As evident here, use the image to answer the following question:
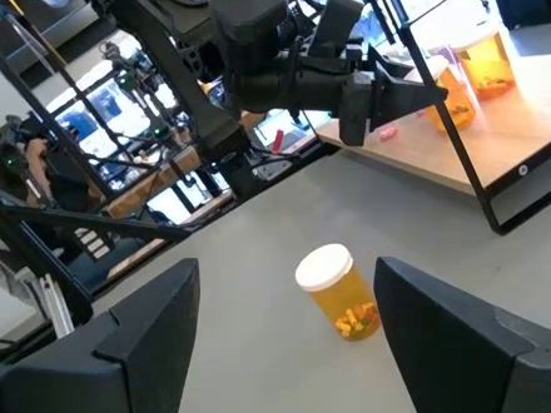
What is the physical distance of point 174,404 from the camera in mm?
84

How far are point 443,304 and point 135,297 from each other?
5.9 centimetres

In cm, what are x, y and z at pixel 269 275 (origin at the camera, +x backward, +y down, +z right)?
(-50.1, 8.6, -0.8)

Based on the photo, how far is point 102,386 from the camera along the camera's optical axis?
0.053m

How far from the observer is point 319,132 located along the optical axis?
2.347 ft

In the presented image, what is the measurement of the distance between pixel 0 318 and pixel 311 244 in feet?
10.932

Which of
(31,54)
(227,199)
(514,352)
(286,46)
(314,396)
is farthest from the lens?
(31,54)

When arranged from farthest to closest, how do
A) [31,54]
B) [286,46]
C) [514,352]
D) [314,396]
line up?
[31,54]
[286,46]
[314,396]
[514,352]

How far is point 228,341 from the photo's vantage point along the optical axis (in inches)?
17.01

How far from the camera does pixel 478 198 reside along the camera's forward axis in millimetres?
326

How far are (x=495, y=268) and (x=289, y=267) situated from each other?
9.20 inches

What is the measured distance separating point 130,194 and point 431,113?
4.934 feet

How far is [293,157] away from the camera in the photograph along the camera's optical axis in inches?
30.17

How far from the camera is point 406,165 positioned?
0.432 metres

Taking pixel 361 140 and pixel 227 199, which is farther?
pixel 227 199

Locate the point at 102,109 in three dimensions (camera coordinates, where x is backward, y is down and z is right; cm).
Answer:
(-282.5, -68.9, -123.2)

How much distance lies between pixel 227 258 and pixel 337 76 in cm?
33.4

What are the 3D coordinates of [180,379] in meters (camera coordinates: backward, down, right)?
(-0.087, 0.038, -0.021)

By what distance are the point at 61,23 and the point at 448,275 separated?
131.99 inches

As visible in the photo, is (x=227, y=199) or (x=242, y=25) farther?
(x=227, y=199)

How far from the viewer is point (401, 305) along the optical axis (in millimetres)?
91

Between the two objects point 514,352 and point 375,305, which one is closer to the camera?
point 514,352

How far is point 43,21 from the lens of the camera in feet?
9.239
